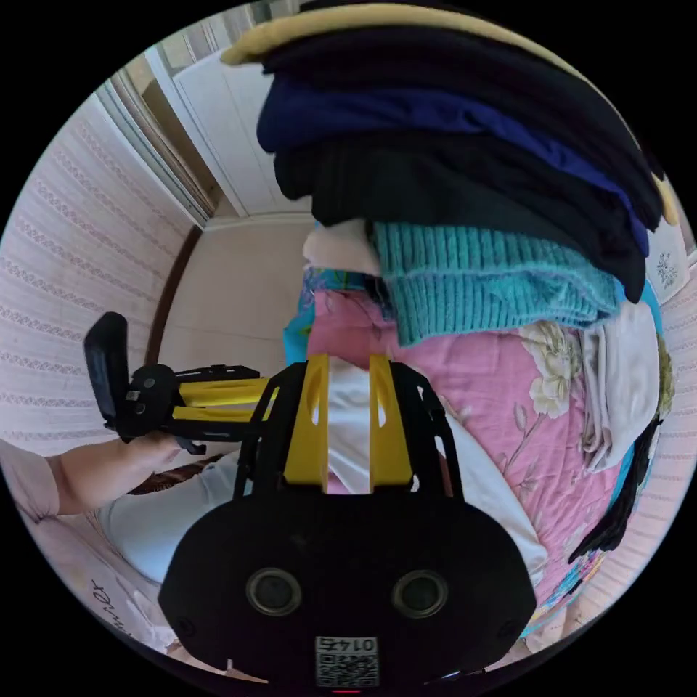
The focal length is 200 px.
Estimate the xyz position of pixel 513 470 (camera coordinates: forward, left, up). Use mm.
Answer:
(204, -228, -158)

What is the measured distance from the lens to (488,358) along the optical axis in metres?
0.222

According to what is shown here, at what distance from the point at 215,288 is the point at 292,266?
49.3 cm

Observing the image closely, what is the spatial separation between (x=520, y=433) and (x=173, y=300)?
1.711 meters

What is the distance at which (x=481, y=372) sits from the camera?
221 mm

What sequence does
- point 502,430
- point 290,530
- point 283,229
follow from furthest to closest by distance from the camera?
1. point 283,229
2. point 502,430
3. point 290,530

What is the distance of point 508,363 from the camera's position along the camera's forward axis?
220 mm

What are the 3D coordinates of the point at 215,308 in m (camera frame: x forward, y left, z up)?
(0.994, 0.771, 0.276)

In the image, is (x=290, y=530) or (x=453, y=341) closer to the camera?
(x=290, y=530)

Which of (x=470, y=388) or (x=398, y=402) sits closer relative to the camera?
(x=398, y=402)

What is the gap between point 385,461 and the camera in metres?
0.063

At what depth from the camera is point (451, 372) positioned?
8.83 inches

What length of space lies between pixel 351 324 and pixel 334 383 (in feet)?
0.249

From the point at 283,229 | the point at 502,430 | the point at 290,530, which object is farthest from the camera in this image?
the point at 283,229

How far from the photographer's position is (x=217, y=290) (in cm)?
100.6

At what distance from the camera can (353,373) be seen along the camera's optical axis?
23.4 cm

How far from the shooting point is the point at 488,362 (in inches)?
8.72

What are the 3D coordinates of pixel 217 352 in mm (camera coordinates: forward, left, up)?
(963, 718, 23)

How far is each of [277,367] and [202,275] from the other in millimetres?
826

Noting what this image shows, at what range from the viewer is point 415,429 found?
0.073 meters

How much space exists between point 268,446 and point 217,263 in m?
1.390
